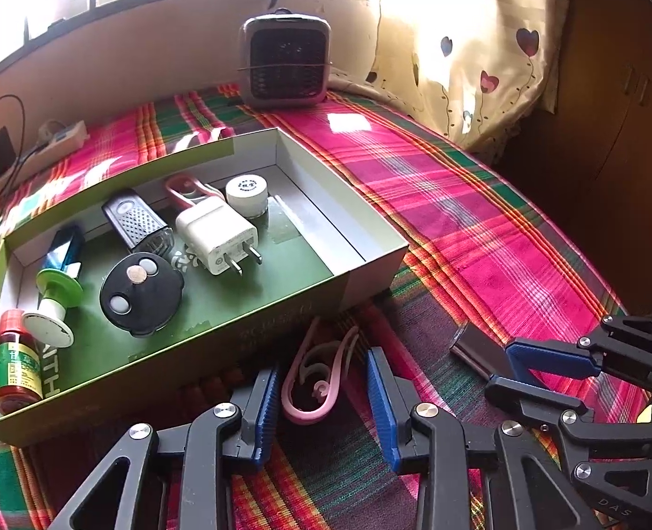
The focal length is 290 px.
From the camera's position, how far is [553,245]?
0.724ft

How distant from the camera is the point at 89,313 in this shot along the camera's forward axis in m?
0.12

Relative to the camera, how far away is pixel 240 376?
0.12 m

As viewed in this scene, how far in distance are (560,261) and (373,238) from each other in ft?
0.66

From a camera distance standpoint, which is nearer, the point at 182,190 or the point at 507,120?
the point at 182,190

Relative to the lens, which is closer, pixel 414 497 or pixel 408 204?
pixel 414 497

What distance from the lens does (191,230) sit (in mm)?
144

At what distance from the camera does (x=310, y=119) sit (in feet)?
1.06

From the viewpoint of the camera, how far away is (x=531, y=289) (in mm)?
176

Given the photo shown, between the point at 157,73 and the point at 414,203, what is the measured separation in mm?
472

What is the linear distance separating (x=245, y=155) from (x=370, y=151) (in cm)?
13.2

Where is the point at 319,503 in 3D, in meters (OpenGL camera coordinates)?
(-0.002, -0.094, -0.085)

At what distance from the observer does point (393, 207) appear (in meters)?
0.21

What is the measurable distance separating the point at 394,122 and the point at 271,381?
14.68 inches

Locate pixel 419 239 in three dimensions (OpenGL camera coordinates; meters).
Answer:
(0.064, 0.018, -0.192)

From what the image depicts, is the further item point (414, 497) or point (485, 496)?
point (414, 497)

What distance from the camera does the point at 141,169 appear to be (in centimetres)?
16.4

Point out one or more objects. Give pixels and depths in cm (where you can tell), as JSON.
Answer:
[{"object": "black bar", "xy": [478, 349], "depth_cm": 12.9}, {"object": "red-capped bottle", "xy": [15, 368]}, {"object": "power strip", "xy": [20, 169]}]
